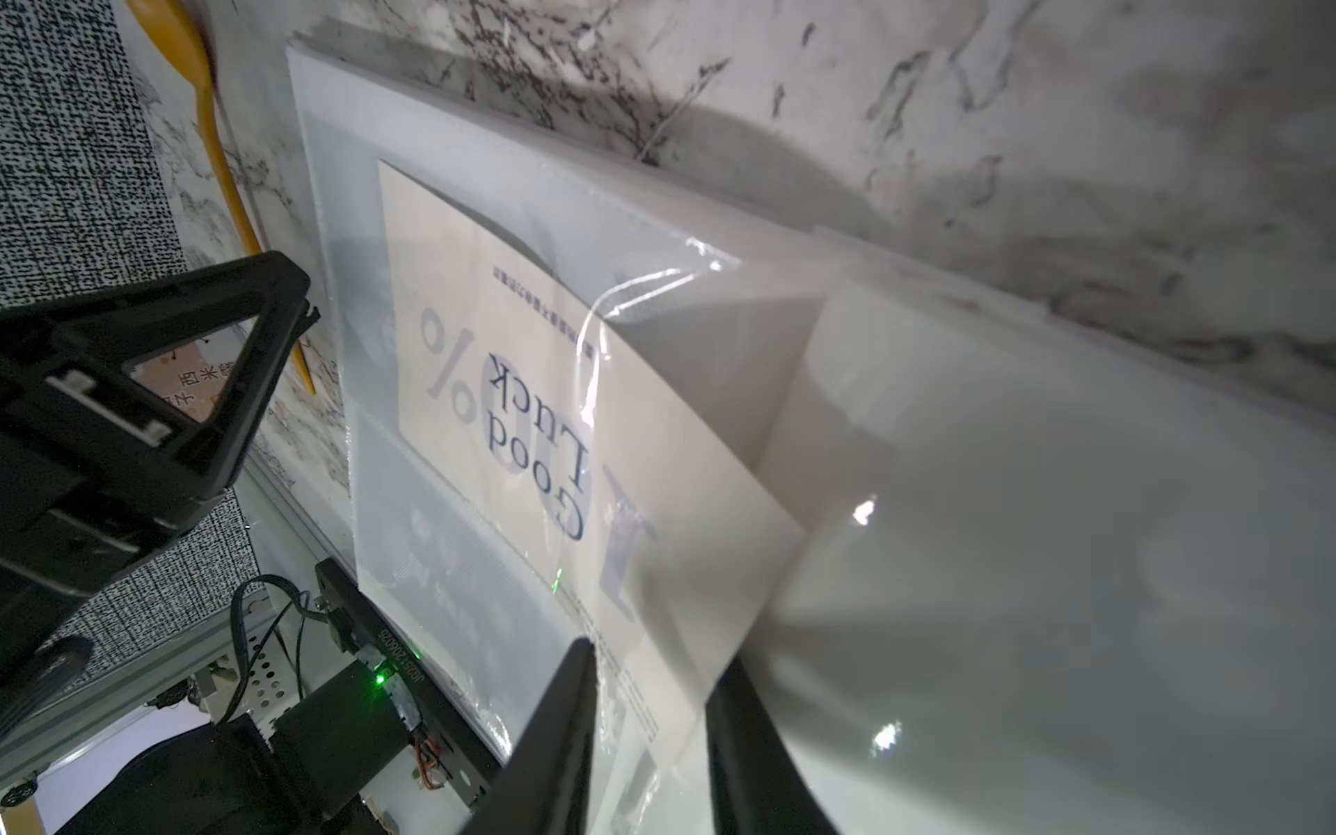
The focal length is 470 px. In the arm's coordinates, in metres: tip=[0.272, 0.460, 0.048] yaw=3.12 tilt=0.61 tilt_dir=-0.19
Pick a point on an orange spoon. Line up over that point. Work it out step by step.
Orange spoon: at (202, 82)
Going straight down, the gripper lands at: (728, 573)
Gap right in the picture ≈ -0.256 m
Gap up in the picture ≈ 0.132 m
Picture right, in the arm's axes = (cos(yaw), sin(yaw)) = (cos(3.12), sin(3.12)) = (-1.000, 0.022)
Picture up, in the arm's axes = (-sin(yaw), cos(yaw)) = (-0.022, -1.000)
Move = gap right × picture right + gap up × picture up = -0.256 × (-1.000, 0.022) + 0.132 × (-0.022, -1.000) = (0.253, -0.138) m
Goal = tip + move = (0.272, 0.460) + (0.253, -0.138) = (0.525, 0.322) m
Distance to move = √(0.253² + (-0.138)²) = 0.288 m
Lined up already (within 0.02 m)? 0.288 ≥ 0.02, so no
